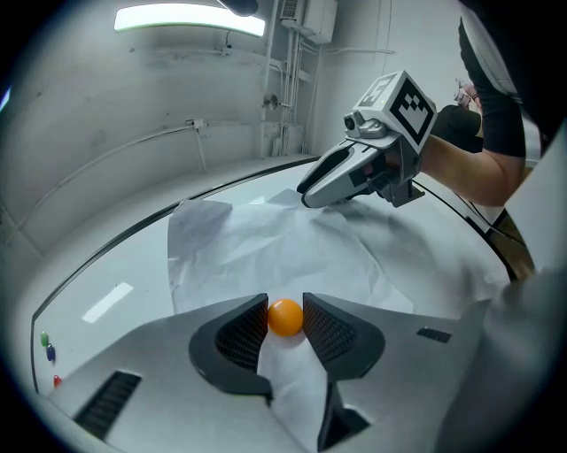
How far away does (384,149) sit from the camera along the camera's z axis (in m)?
0.10

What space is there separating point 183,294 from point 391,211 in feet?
1.11

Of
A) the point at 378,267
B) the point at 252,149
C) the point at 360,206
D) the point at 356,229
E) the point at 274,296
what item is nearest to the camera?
the point at 274,296

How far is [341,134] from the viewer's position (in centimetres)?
167.7

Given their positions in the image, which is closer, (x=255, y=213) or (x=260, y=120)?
(x=255, y=213)

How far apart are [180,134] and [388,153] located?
159.7cm

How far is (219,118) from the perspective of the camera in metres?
1.16

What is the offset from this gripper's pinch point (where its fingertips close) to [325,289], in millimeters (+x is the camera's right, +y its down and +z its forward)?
(31, 6, 7)

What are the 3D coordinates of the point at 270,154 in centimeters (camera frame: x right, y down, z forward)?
(-19.3, -105.8, 179.4)

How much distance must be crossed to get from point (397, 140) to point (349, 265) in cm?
13.9

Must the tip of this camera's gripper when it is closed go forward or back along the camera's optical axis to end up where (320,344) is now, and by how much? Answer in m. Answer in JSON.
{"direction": "back", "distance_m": 0.031}

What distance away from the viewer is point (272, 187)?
0.24 m

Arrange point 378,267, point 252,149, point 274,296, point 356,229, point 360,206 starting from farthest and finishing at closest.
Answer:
point 252,149 > point 360,206 > point 356,229 > point 378,267 > point 274,296

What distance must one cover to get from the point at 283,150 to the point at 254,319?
2185mm

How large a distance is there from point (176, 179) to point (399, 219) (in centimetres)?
173.1

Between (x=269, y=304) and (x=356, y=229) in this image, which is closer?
(x=269, y=304)

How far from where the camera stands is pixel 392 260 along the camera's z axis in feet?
0.47

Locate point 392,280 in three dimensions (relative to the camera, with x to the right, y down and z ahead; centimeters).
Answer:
(12.6, 6.2, 12.4)

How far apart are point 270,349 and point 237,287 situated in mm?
59

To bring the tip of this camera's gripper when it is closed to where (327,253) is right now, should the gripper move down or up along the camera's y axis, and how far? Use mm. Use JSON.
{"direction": "up", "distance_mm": 24}

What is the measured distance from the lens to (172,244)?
110 mm

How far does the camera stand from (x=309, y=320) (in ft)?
0.31

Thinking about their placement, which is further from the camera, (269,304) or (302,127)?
(302,127)

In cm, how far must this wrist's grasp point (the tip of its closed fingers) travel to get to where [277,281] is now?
1.7

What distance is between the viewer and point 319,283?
12.1 centimetres

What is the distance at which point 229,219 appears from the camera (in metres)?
0.16

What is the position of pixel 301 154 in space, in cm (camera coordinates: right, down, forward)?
(30.3, -125.7, 212.7)
